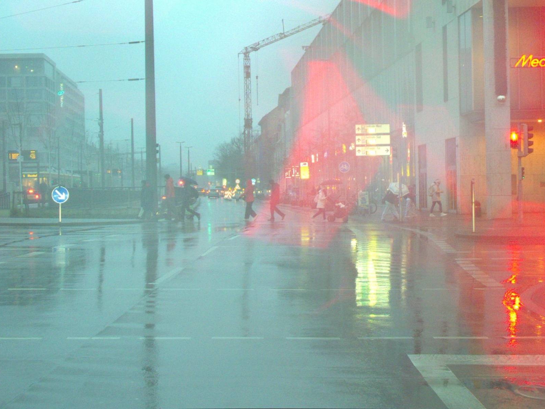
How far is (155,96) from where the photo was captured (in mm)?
42738

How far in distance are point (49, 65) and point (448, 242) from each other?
25261 millimetres

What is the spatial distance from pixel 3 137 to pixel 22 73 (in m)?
2.38

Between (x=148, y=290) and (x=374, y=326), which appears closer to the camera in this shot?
(x=148, y=290)

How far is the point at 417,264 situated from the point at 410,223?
2088mm

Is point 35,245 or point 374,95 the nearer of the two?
point 35,245

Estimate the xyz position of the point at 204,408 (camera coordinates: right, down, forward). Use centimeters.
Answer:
(-47, 138, 795)

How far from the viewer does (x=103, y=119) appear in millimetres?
42565

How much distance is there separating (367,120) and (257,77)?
8.28 meters

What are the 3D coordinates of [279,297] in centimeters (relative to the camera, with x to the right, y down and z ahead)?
(38, 472, 5990)

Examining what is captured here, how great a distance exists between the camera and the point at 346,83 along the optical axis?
59.6 metres

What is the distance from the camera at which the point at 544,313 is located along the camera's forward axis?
1371 centimetres

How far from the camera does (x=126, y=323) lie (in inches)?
1669

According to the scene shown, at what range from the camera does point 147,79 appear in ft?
160

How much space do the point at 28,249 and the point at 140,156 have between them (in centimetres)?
523

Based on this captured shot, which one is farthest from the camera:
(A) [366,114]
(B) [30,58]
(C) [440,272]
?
(A) [366,114]

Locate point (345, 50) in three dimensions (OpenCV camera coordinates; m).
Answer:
(3.75, -7.77, 59.49)

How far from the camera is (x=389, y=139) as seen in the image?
2349 inches

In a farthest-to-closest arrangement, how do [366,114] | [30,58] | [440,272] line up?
[366,114] → [440,272] → [30,58]

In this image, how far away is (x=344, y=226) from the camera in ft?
197

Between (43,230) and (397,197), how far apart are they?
52.8 feet

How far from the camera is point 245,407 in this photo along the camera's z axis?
783 centimetres

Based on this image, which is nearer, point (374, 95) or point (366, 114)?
point (374, 95)
